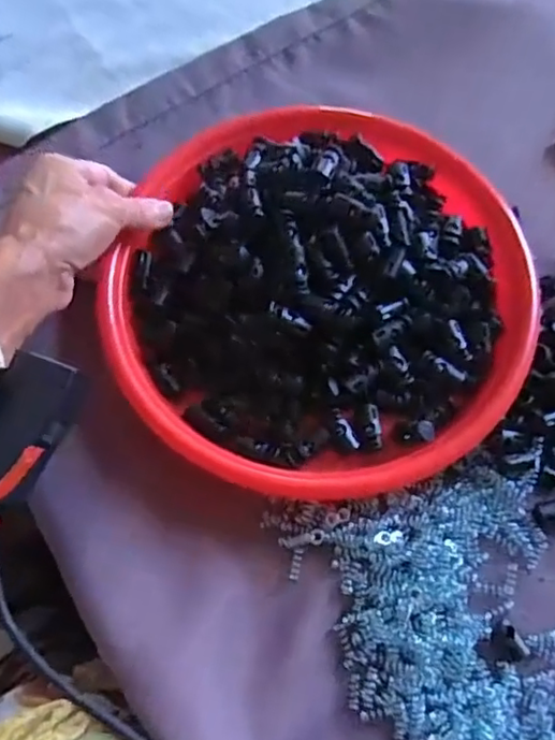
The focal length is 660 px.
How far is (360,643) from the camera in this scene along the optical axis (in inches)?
13.29

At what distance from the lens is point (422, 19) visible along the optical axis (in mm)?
498

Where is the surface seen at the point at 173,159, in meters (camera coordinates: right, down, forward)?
(-0.067, -0.136, 0.427)

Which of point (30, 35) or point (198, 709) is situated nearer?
point (198, 709)

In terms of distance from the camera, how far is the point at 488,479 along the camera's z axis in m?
0.364

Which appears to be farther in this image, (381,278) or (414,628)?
(381,278)

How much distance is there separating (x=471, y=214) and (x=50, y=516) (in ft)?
1.036

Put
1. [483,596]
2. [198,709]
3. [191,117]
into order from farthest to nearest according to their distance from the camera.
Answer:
[191,117]
[483,596]
[198,709]

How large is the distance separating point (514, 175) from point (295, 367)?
8.68 inches

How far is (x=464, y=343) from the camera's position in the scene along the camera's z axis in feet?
1.269

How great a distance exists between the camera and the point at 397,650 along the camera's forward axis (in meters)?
0.333

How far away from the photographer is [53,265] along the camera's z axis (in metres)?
0.331

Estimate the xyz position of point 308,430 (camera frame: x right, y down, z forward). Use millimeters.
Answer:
(18, 35, 379)

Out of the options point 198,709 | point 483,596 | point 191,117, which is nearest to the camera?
point 198,709

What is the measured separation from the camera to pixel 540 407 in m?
0.375

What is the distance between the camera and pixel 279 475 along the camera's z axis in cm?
36.2

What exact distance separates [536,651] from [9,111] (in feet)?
1.597

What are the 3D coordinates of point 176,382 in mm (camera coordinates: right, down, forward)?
(-60, 8, 393)

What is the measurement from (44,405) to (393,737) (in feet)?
0.769

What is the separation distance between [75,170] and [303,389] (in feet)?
0.591

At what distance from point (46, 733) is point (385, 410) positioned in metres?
0.243

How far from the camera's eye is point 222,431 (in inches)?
14.75

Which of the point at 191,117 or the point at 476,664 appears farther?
the point at 191,117
